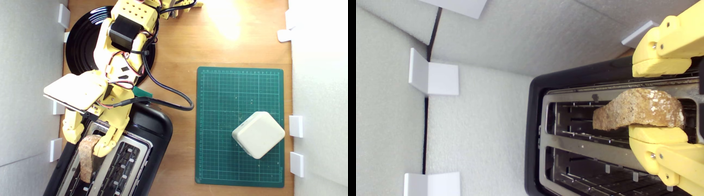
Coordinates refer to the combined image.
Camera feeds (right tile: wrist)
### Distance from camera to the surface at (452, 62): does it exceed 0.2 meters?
yes

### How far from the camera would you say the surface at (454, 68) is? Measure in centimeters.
Depth: 45.5 centimeters.

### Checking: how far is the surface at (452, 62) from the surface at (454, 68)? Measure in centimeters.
They're about 1.8 centimeters apart.

